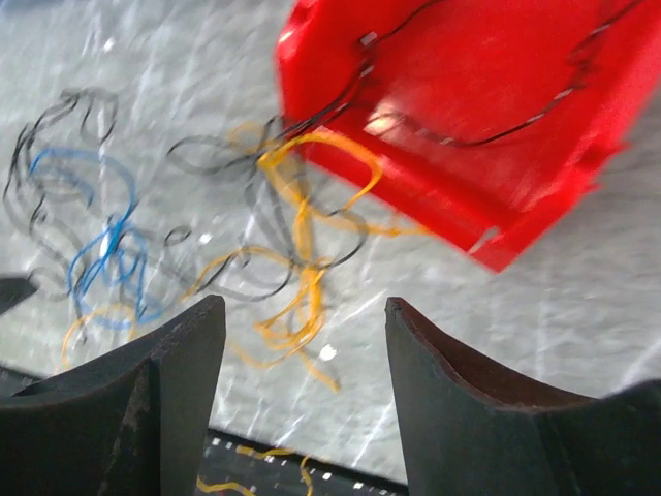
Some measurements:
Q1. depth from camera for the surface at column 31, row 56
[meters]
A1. 0.311 m

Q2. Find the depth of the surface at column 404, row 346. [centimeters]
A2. 11.2 cm

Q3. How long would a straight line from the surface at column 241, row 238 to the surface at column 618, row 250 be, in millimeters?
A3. 203 mm

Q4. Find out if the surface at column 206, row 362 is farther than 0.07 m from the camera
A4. Yes

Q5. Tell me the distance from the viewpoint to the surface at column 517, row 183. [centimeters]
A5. 22.2 cm

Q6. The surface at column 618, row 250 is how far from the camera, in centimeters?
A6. 21.3 cm

